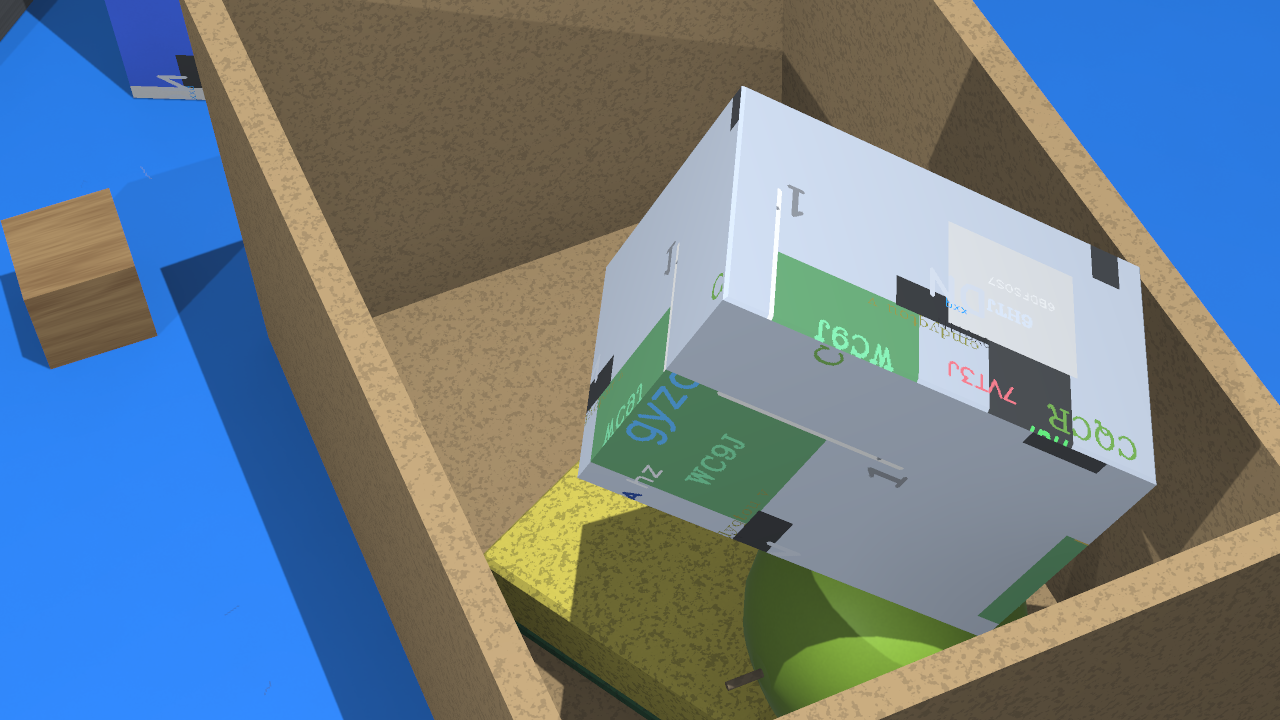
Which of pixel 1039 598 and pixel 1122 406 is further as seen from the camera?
pixel 1039 598

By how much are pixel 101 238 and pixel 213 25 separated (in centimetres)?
15.2

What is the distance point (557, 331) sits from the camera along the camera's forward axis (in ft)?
2.641

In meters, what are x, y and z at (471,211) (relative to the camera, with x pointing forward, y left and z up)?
(0.792, 0.056, 0.050)

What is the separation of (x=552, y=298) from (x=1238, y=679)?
0.304m

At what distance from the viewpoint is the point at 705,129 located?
31.90 inches

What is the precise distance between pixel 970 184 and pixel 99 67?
0.374 meters

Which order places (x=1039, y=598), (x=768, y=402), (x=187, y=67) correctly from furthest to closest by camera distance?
(x=187, y=67), (x=1039, y=598), (x=768, y=402)

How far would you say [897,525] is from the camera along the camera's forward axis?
55.6cm

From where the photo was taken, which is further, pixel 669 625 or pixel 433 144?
pixel 433 144

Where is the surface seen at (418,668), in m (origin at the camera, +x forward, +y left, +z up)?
(0.709, 0.066, -0.093)

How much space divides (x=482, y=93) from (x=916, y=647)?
0.835ft

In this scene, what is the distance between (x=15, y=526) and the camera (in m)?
0.768

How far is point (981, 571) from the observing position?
0.566 metres

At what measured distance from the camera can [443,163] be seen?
2.522 ft

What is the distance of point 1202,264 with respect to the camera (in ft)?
2.676

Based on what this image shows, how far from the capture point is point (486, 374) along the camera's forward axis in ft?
2.608
